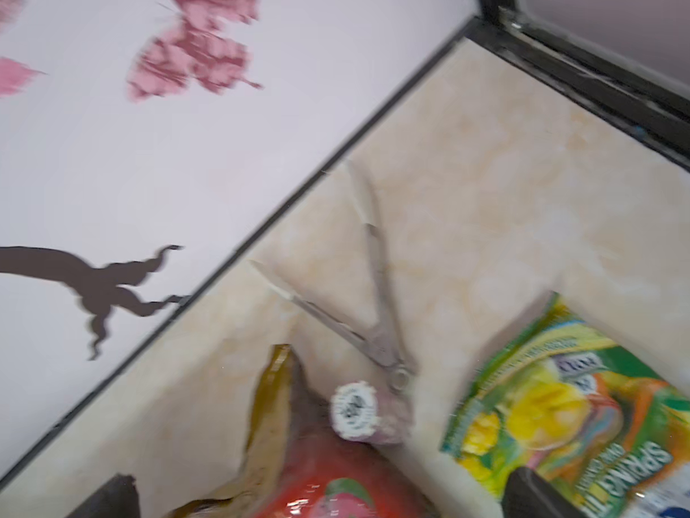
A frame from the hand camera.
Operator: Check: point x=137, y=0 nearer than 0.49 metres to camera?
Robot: Yes.
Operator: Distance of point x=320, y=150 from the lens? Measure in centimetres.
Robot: 51.8
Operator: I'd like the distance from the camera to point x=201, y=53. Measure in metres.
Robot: 0.399
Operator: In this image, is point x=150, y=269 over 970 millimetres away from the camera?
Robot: No.
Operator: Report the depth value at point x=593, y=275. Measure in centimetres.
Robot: 29.0
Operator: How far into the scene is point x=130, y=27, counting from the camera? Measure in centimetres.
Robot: 36.0
